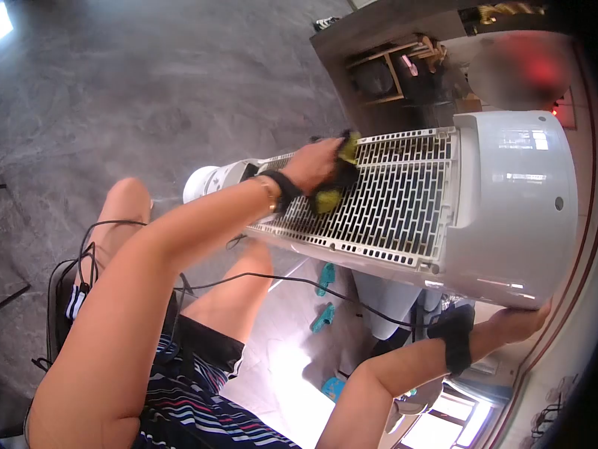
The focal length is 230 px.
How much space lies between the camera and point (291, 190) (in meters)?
0.310

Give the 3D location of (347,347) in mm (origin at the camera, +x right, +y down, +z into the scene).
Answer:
(424, 996, 1665)

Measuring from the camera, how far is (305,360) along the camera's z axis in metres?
1.439

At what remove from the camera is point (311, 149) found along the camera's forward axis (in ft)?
1.138

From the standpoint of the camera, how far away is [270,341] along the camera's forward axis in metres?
1.227

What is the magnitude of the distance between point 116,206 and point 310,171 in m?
0.399

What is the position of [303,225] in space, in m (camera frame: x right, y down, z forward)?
(0.007, 0.002, 0.404)

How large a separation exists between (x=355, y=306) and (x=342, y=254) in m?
1.482

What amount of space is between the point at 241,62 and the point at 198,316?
3.696ft

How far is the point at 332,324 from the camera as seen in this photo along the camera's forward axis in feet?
5.017

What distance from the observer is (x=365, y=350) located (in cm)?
181.6

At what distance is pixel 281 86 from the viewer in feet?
3.567

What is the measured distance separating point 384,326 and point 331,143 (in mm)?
1501

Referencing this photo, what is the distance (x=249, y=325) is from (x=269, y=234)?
0.775 ft

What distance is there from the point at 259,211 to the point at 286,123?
985mm

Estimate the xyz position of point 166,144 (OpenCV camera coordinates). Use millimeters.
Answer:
(-530, -324, 777)

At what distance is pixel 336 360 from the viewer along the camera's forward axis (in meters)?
1.619

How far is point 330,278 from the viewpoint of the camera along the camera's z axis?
142.7 centimetres
